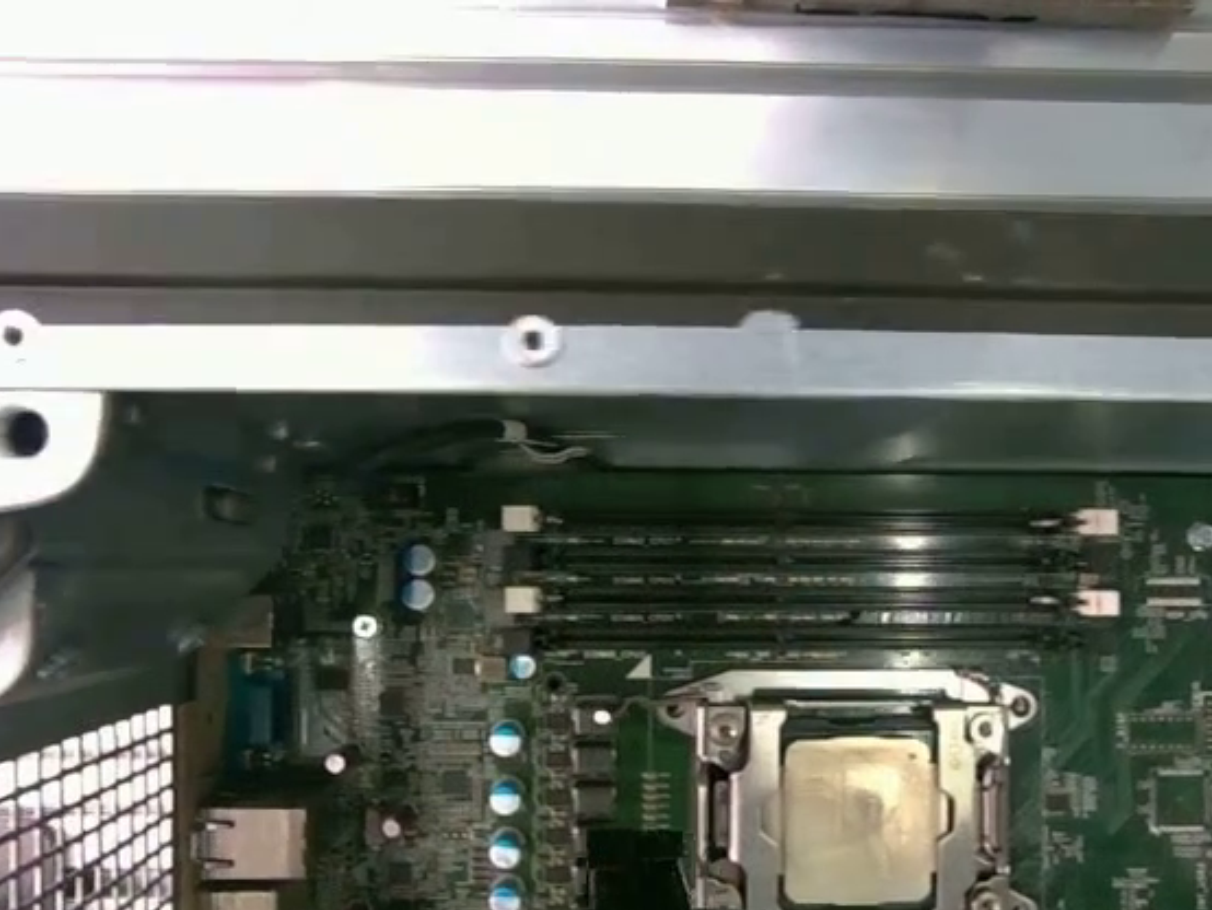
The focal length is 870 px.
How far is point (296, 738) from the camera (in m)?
0.23
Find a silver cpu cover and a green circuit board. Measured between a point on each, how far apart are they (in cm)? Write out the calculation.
Silver cpu cover: at (852, 786), depth ≈ 22.4 cm
Green circuit board: at (1147, 766), depth ≈ 23.5 cm
Offset across the image ≈ 8.5 cm
Depth offset = 23.5 − 22.4 = 1.1 cm
Total distance = √(offset across the image² + depth offset²) = √(8.5² + 1.1²) = 8.6 cm
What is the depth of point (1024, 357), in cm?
8.5
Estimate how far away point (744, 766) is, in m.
0.23
